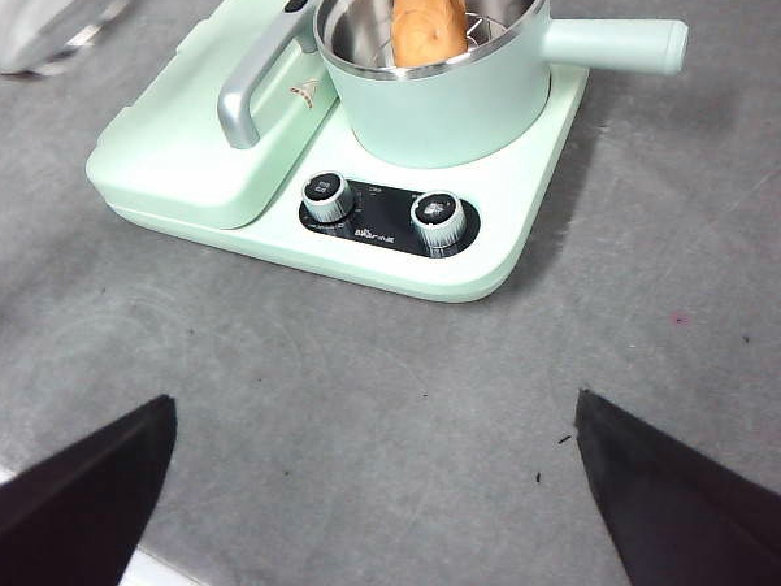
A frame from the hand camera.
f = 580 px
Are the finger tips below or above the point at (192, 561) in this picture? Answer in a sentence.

In the picture, the finger tips are above the point at (192, 561).

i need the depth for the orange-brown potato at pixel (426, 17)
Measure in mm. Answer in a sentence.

The orange-brown potato at pixel (426, 17) sits about 382 mm away.

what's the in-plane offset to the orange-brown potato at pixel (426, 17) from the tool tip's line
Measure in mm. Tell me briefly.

33 mm right and 88 mm up, then it's aligned.

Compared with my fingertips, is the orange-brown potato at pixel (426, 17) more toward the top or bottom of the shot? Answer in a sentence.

The orange-brown potato at pixel (426, 17) is nearer the top of the shot than the fingertips.

